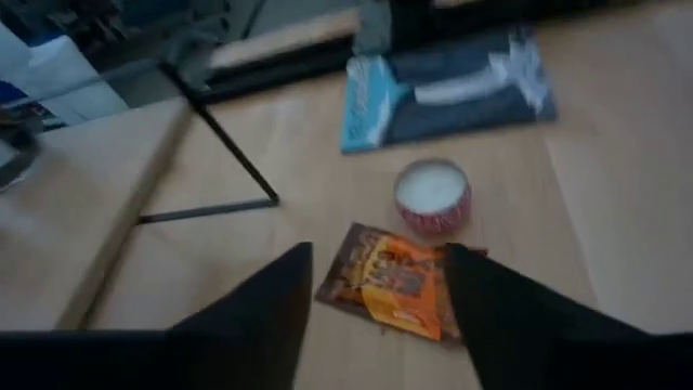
[request] Is pixel (395, 25) less than 20 cm from the camera? Write 1 for yes and 0 for no.
[reply] 0
[request] is the packet at (395, 284) further away than 10 cm from cam
Write 1 for yes and 0 for no.
[reply] 1
[request] What is the Euclidean distance between the packet at (395, 284) and pixel (532, 327)?
[reply] 20.8 cm
[request] Please tell me the depth of pixel (94, 236) as seen from the camera.
[reply] 20.7 cm
